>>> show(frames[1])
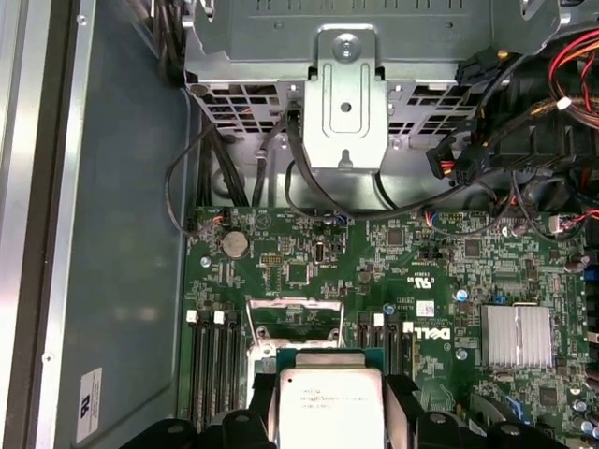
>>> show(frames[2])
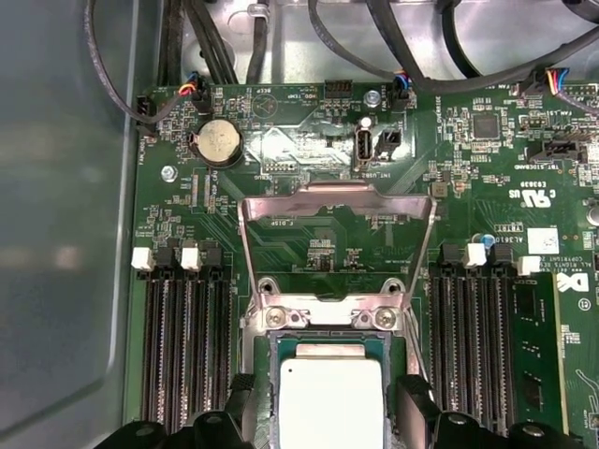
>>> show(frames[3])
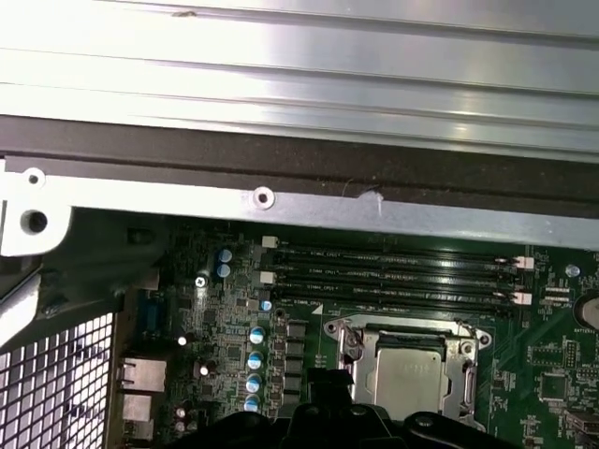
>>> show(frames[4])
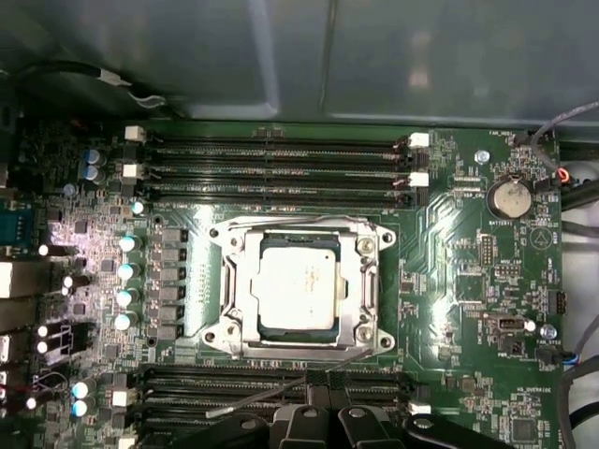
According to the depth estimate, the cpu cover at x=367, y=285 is 0.195 m from the camera.
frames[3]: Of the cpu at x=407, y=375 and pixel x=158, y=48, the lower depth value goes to the cpu at x=407, y=375.
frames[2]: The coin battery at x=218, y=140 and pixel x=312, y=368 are 0.107 m apart.
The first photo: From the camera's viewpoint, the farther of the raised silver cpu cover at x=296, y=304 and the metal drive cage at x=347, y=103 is the raised silver cpu cover.
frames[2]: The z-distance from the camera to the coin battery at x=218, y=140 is 0.167 m.
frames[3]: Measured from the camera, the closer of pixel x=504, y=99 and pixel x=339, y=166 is pixel x=339, y=166.
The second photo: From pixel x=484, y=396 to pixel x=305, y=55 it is 0.180 m.
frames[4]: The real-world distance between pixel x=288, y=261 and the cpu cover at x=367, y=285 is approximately 0.043 m.
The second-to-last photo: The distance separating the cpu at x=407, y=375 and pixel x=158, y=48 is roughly 0.272 m.
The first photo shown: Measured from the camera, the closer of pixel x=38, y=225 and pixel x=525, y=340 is pixel x=38, y=225.
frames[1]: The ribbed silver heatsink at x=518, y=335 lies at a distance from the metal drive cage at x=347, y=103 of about 0.203 m.
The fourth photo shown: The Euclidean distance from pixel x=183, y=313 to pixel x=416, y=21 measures 0.171 m.
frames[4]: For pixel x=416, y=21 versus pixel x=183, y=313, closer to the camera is pixel x=416, y=21.
